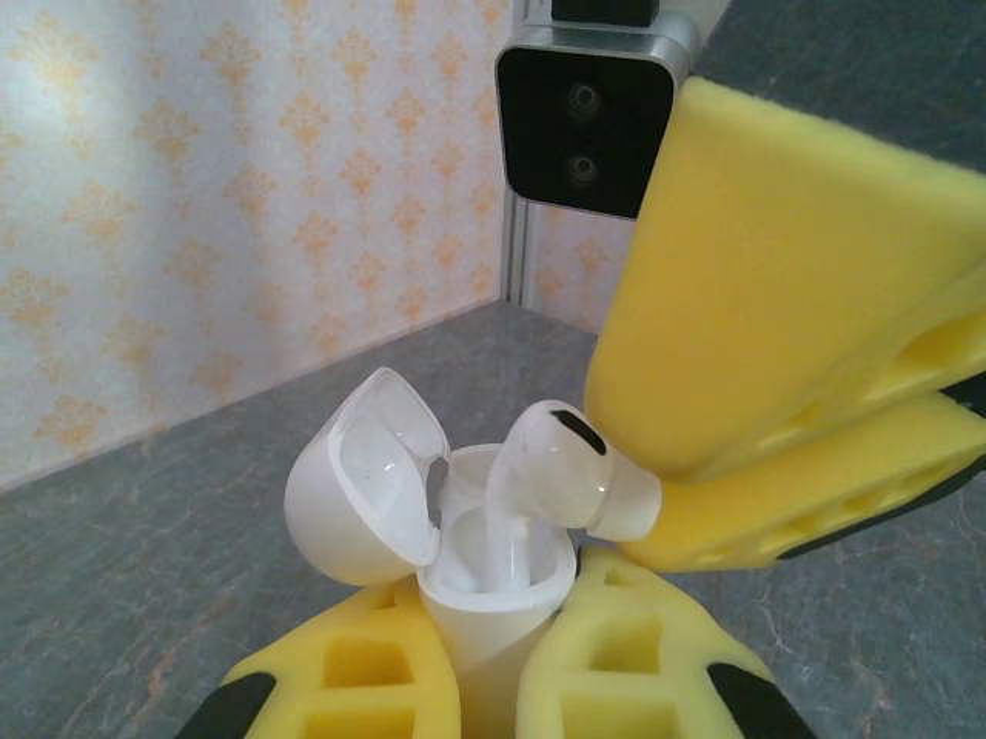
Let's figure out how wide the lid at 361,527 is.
0.020 m
